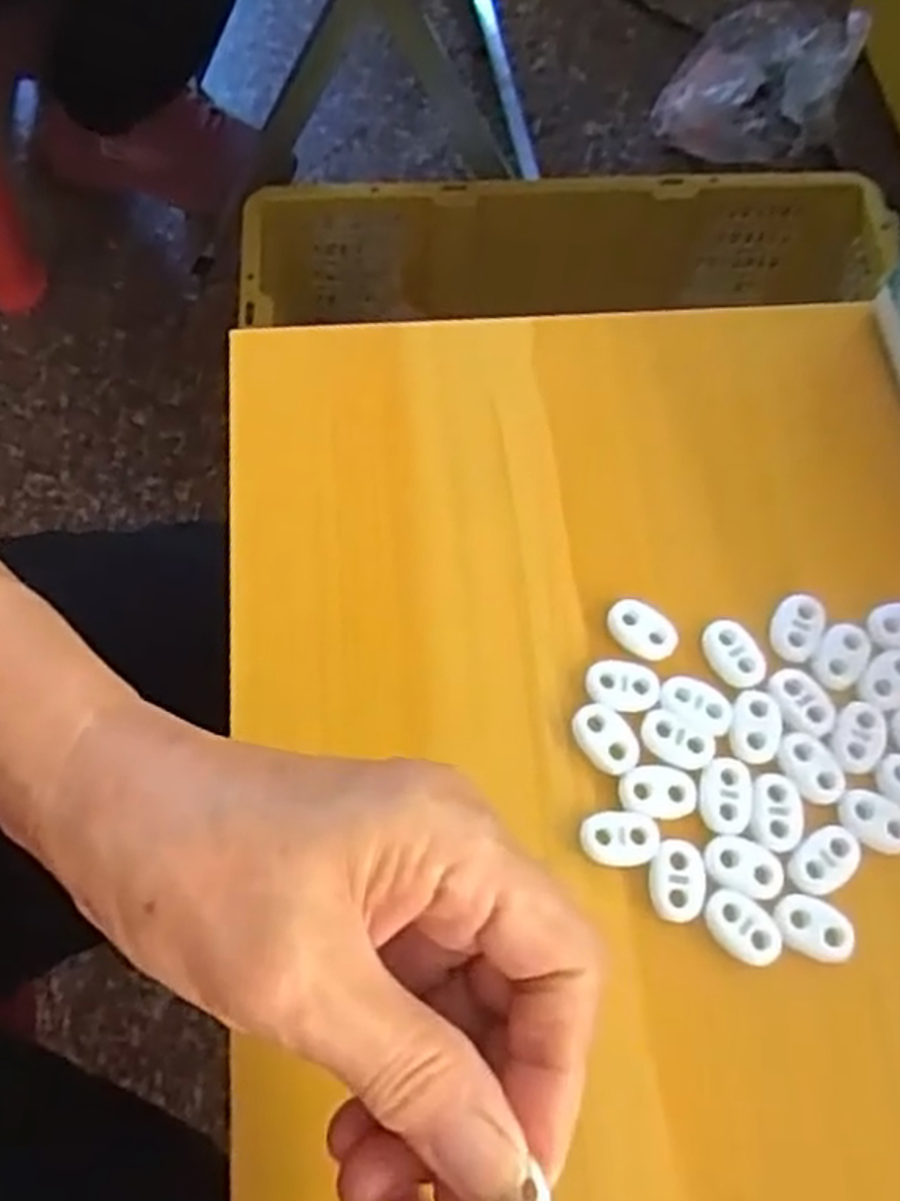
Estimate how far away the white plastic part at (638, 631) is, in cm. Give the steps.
Endpoints: (611, 606), (672, 656)
True span ≈ 2.5 cm
Span in the image = √((672 − 611)² + (656 − 606)²) = 79 px
Focal length ≈ 1050 px
Depth = focal length × true span ÷ span in the image = 1050 × 2.5 ÷ 79 = 33.2 cm
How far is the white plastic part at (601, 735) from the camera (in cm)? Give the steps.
Endpoints: (579, 706), (630, 770)
True span ≈ 2.5 cm
Span in the image = √((630 − 579)² + (770 − 706)²) = 82 px
Depth = focal length × true span ÷ span in the image = 1050 × 2.5 ÷ 82 = 32.0 cm
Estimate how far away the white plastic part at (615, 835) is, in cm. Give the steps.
Endpoints: (578, 838), (662, 838)
True span ≈ 2.5 cm
Span in the image = 662 − 578 = 84 px
Depth = focal length × true span ÷ span in the image = 1050 × 2.5 ÷ 84 = 31.2 cm
